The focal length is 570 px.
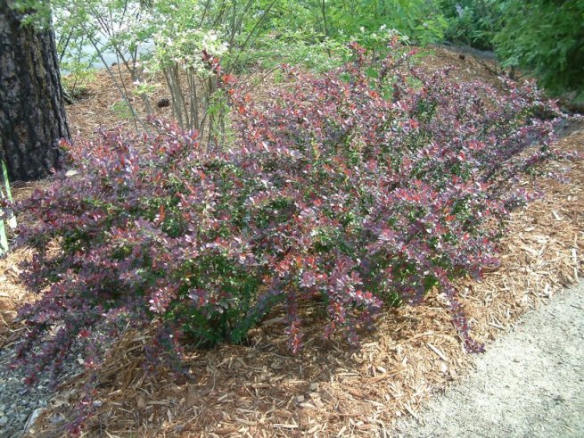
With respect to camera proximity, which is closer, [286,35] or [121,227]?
[121,227]

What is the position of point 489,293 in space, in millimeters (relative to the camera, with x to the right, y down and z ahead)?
(1203, 455, 3473)

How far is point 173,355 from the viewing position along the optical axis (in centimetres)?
251

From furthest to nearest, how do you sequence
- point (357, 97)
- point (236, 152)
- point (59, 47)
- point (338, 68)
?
point (59, 47) → point (338, 68) → point (357, 97) → point (236, 152)

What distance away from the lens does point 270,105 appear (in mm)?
3781

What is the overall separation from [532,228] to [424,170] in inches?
53.9

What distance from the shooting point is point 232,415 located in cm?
258

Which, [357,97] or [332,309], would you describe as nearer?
[332,309]

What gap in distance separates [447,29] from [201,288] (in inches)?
403

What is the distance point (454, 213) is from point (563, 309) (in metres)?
1.07

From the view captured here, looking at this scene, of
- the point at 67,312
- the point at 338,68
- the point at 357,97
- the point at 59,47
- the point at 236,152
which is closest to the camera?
the point at 67,312

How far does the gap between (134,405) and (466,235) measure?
1762 mm

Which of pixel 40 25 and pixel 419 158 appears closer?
pixel 419 158

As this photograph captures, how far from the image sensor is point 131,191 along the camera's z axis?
261 centimetres

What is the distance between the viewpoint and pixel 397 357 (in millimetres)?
2930

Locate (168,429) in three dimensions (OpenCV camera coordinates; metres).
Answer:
(-0.54, 0.93, 2.52)

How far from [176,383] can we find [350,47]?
2769 millimetres

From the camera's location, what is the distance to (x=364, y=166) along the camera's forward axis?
3.08 metres

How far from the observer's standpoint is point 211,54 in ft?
11.4

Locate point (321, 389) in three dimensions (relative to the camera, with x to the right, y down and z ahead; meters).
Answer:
(0.14, 0.81, 2.71)

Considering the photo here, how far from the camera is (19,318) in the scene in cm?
262

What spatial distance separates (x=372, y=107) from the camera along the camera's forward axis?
334 centimetres

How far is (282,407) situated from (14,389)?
1.42 m
